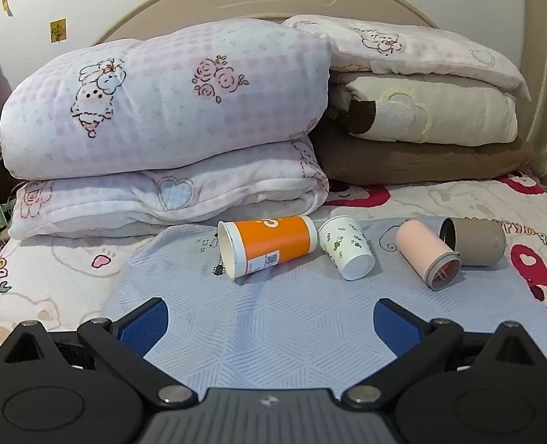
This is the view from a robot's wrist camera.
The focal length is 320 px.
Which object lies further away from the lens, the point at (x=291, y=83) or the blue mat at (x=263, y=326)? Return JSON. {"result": "point at (x=291, y=83)"}
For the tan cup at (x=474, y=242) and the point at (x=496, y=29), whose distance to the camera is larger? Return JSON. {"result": "point at (x=496, y=29)"}
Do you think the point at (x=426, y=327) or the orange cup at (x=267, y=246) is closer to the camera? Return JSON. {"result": "point at (x=426, y=327)"}
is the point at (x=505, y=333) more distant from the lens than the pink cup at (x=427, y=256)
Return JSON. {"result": false}
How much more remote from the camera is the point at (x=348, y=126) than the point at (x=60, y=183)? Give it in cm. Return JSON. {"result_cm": 14.7}
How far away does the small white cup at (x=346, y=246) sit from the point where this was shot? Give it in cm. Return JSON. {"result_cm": 44.9}
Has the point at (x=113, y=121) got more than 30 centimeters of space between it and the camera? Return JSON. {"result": true}
